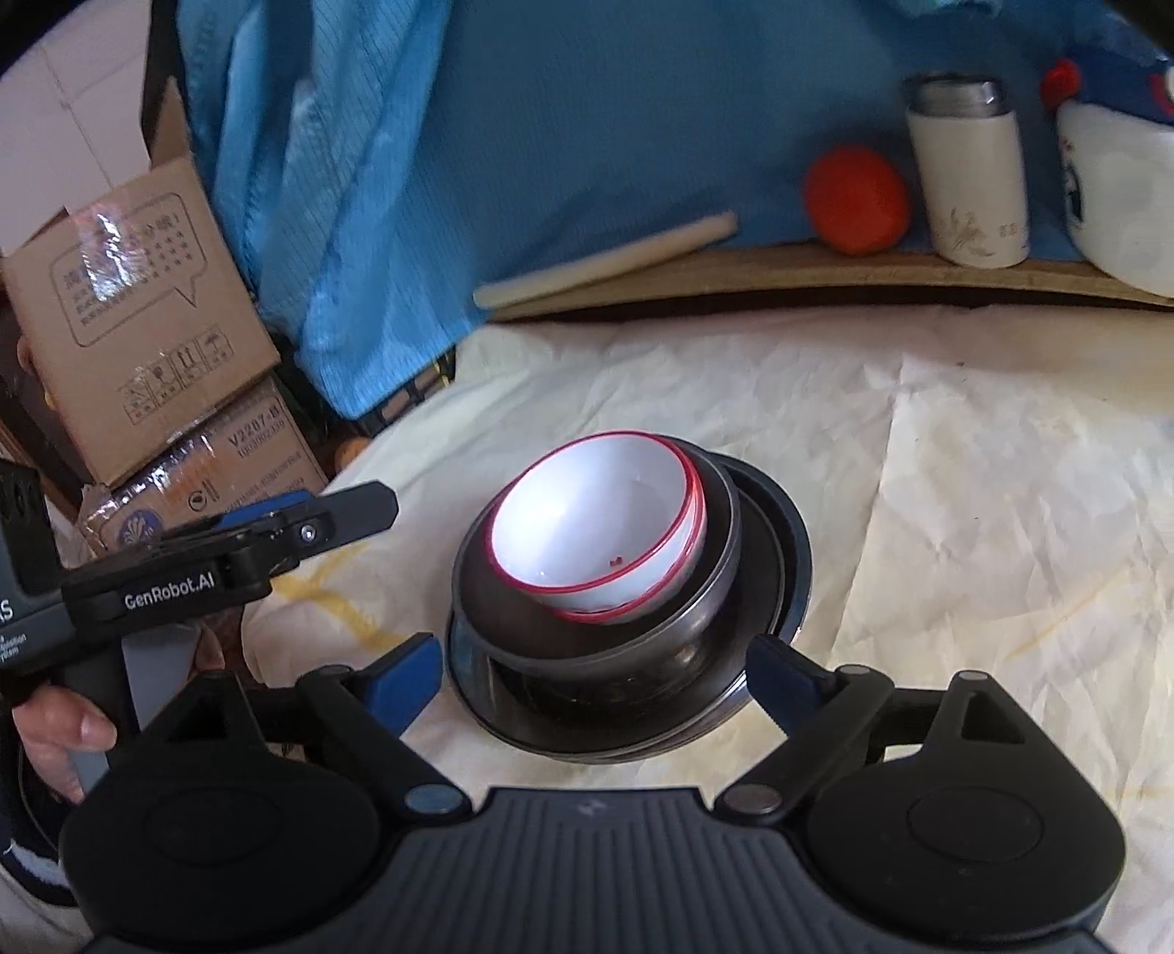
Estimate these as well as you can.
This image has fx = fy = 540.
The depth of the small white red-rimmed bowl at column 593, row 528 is 24 cm.
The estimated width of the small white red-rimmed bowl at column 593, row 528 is 9 cm.
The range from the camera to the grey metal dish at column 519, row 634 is 20 cm.
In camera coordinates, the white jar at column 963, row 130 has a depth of 17 cm.
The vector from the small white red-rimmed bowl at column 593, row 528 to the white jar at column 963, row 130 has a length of 28 cm.
